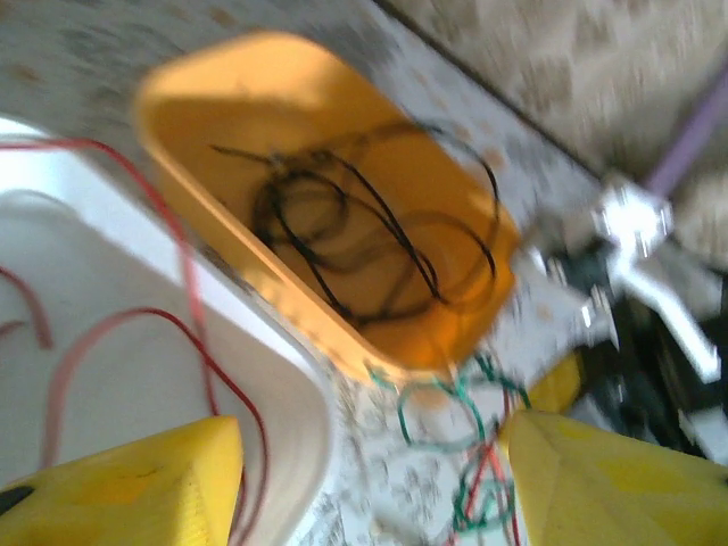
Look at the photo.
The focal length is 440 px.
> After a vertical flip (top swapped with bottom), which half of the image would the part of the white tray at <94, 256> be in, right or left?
left
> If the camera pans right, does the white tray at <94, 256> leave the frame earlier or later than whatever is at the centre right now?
earlier
